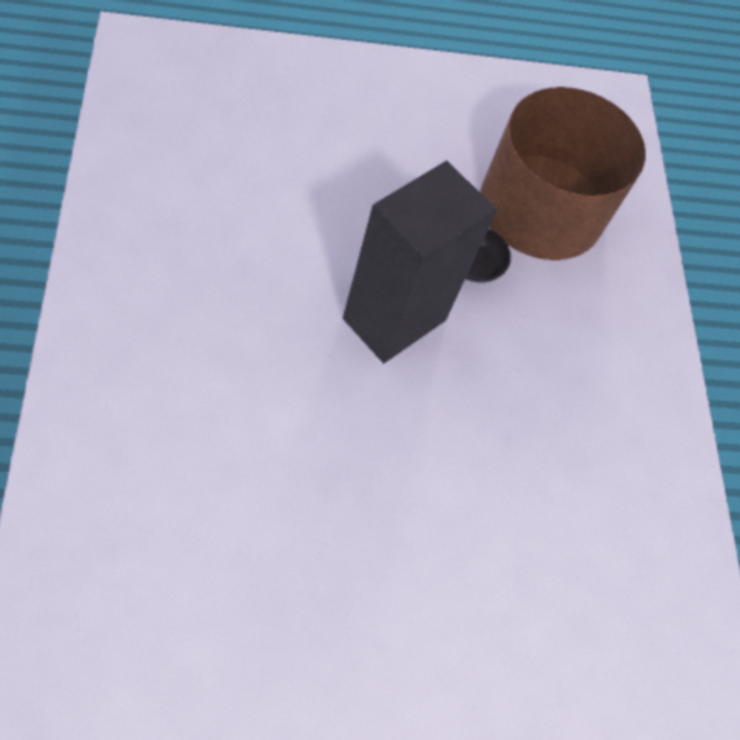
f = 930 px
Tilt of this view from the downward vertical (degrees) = 30
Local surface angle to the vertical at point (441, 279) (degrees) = 0
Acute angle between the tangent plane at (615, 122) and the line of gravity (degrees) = 0
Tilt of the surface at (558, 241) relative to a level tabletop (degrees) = 90
